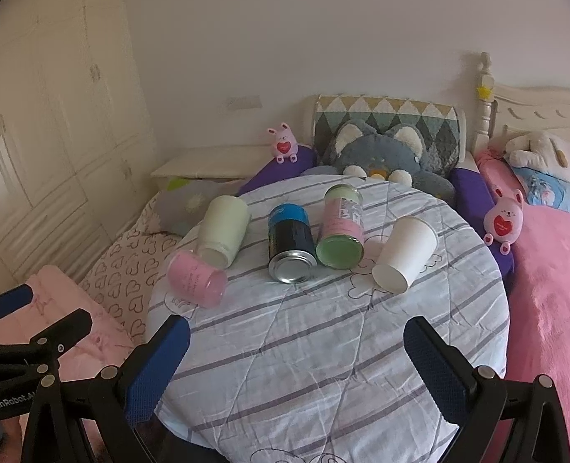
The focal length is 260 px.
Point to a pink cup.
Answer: 196,279
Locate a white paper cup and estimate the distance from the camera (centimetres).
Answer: 406,252, 29.0 cm
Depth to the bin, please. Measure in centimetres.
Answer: not visible
